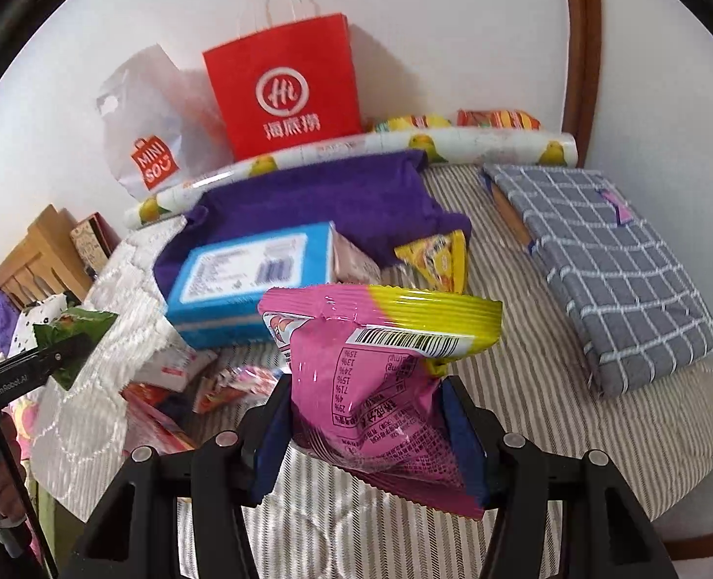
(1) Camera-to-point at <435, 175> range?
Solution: Roughly 43.3 cm from the viewpoint.
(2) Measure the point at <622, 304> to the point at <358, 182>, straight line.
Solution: ~36.9 cm
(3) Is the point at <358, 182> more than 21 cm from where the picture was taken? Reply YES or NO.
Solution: YES.
